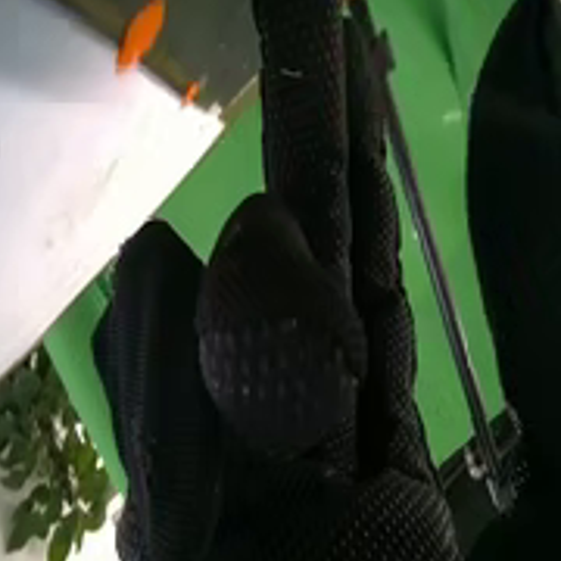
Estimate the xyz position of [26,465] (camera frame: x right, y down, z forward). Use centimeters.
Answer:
(-182.2, 74.7, 246.9)

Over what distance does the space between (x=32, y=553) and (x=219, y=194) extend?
2.396m

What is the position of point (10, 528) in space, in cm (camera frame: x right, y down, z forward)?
(-189.8, 98.0, 242.6)

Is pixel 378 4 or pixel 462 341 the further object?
pixel 378 4

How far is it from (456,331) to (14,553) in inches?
119.09

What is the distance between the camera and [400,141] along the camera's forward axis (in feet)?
1.488

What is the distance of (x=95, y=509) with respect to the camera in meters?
2.814

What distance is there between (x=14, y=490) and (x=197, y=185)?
230.0 cm

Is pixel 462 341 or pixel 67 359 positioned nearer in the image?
pixel 462 341

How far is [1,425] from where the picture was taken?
7.842 feet

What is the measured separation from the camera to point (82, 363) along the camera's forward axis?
51.37 inches

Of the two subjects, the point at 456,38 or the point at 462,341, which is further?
the point at 456,38

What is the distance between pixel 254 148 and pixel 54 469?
93.51 inches

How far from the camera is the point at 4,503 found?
2.434m

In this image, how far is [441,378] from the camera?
4.486ft

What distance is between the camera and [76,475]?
2.710 meters

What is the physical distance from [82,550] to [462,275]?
304.2 cm

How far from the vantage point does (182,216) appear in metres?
1.271

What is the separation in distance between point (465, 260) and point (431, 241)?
102.0 cm

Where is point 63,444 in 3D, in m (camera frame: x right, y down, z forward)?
(-1.682, 0.713, 2.683)

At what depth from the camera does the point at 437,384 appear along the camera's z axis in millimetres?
1370
